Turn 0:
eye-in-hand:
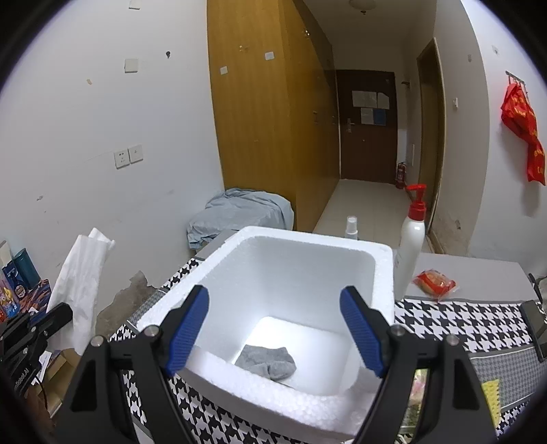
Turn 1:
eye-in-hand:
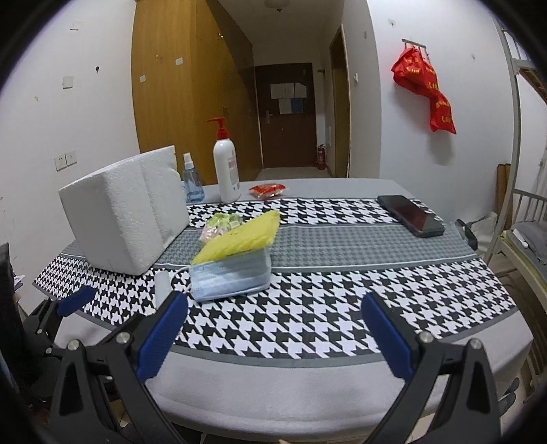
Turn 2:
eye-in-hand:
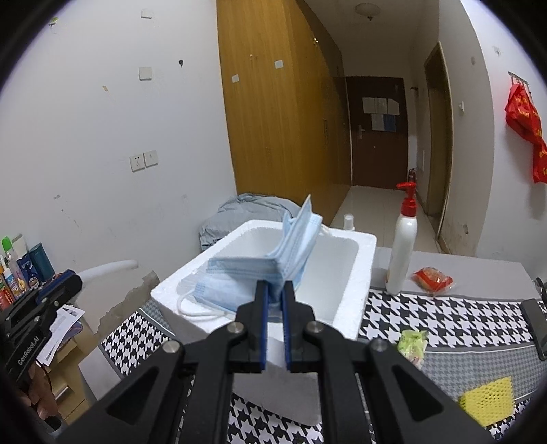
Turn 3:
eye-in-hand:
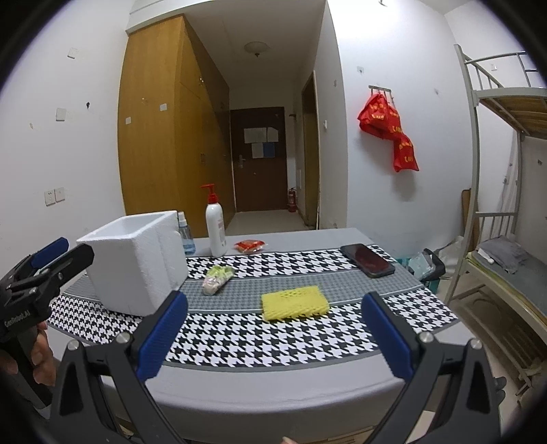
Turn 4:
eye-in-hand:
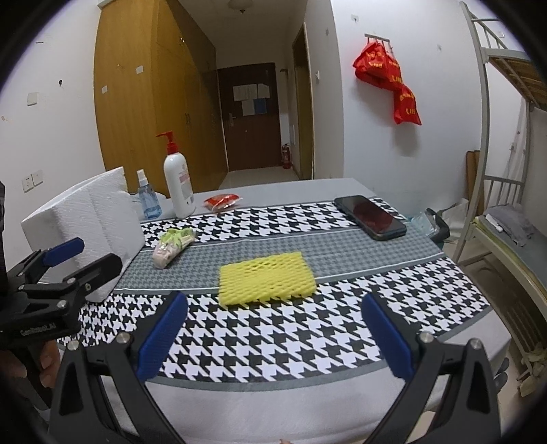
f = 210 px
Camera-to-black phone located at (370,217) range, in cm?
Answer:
around 35.9 centimetres
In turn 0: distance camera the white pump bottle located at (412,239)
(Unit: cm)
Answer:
around 26.1 centimetres
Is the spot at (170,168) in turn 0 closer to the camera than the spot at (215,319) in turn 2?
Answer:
no
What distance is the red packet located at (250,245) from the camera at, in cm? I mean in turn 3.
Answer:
around 58.2 centimetres
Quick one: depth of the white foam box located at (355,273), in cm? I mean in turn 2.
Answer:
around 16.5 centimetres
